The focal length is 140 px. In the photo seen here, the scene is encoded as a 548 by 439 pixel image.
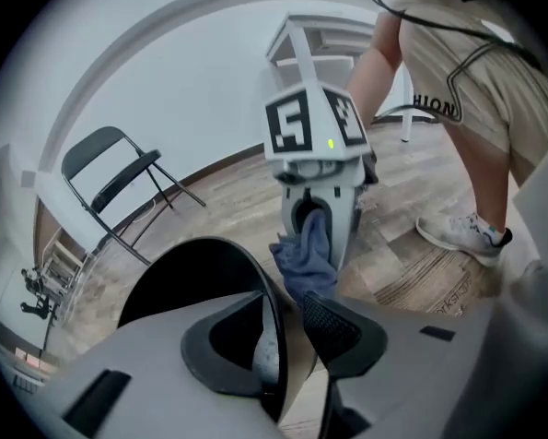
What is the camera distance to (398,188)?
16.60 inches

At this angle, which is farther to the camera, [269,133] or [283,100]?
[269,133]

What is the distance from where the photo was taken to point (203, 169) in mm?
1195

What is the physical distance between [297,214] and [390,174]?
61.3 centimetres

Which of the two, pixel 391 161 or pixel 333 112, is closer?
pixel 333 112

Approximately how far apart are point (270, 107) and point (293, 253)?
0.490ft

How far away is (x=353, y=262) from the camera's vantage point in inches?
12.10

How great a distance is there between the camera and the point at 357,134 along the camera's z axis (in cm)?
9.6

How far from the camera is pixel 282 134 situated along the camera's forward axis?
114mm

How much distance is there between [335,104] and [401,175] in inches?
25.72

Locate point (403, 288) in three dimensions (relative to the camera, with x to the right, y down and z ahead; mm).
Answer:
(292, 155, 218)

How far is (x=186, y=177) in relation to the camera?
47.56 inches

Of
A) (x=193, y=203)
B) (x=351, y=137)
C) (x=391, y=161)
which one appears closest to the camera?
(x=351, y=137)

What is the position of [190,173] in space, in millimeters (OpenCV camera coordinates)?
(-811, -441, 1211)

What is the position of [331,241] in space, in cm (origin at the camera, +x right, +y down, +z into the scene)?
(5.9, 2.2, 13.5)

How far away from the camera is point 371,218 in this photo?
0.376m

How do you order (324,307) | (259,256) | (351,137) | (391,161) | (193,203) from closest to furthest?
1. (324,307)
2. (351,137)
3. (259,256)
4. (391,161)
5. (193,203)

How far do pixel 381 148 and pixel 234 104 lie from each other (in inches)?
44.11

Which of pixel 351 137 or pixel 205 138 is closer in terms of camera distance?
pixel 351 137

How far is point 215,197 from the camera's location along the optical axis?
0.827m

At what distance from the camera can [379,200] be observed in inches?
16.26

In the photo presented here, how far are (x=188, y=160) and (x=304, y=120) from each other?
139.7cm

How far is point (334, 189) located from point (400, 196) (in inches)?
19.06
